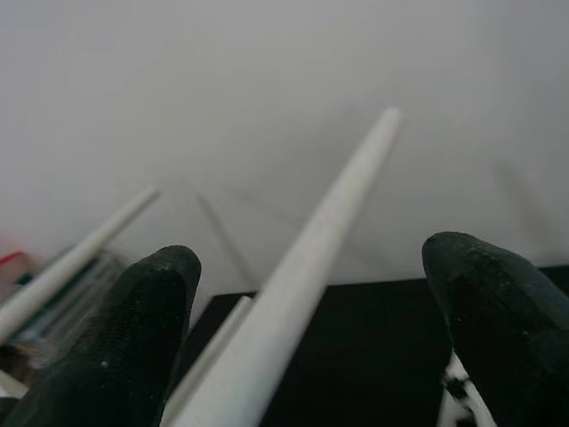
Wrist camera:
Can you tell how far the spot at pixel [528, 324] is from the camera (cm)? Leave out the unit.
6.1

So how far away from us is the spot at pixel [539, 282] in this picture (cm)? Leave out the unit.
6.7

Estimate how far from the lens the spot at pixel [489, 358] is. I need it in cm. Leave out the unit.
6.9

